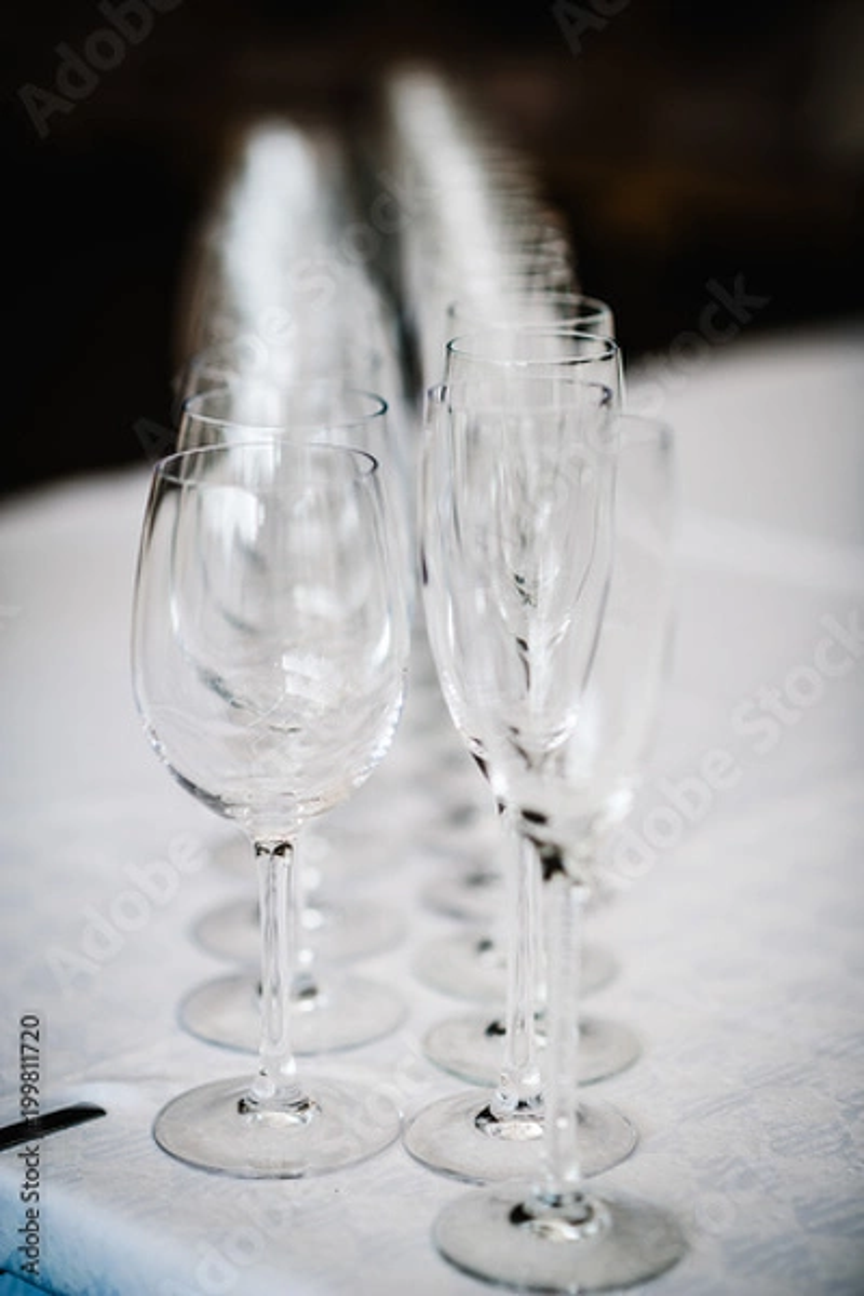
measured depth of the glass stem at [562, 1029]: 0.754 m
d(the glass rim at [245, 450], the transparent glassware at [547, 793]): 0.131 m
measured depth of the glass rim at [245, 450]: 0.802 m
distance between the glass base at [558, 1240] and the glass stem at [562, 1029]: 0.057 m
